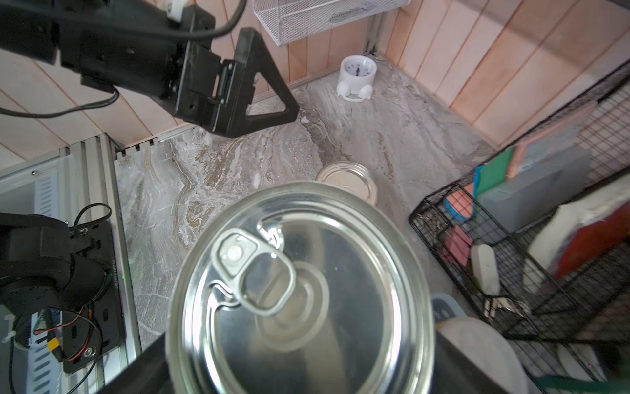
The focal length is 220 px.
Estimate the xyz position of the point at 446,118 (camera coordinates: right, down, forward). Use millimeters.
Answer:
(327, -162, 500)

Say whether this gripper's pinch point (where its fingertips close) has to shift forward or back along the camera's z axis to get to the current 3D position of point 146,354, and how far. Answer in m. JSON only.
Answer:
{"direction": "back", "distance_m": 0.023}

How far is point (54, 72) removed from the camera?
14.26 inches

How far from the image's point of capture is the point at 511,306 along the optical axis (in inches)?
11.98

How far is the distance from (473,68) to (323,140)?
0.383m

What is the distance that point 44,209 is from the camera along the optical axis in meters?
0.393

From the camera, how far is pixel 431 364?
0.203 ft

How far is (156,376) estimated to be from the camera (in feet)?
0.227

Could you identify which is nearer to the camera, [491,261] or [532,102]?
[491,261]

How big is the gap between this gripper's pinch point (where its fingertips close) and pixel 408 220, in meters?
0.342

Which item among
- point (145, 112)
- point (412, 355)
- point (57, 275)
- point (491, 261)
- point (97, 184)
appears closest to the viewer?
point (412, 355)

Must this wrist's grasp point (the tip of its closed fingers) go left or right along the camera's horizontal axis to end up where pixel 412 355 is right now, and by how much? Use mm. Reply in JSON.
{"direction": "right", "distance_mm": 31}

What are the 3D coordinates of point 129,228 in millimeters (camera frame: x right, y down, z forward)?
(-300, 55, 381)

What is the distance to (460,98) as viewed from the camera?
530mm

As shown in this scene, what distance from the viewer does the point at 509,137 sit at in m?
0.476

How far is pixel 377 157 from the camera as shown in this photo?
0.447m

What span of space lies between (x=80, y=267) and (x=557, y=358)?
637 mm

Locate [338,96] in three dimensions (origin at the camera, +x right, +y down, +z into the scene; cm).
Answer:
(8.7, -22.2, 53.5)

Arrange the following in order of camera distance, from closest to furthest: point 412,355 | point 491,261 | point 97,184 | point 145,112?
1. point 412,355
2. point 491,261
3. point 97,184
4. point 145,112

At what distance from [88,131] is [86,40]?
0.461 m

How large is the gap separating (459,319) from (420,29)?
0.658m

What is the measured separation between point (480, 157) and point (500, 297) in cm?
26.4

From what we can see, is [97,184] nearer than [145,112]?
Yes

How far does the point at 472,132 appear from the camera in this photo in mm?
481

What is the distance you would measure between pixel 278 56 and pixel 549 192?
0.568 meters

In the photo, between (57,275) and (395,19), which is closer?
(57,275)

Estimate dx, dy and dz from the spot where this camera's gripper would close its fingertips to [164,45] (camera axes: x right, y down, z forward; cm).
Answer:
(-8.9, -13.9, 4.5)
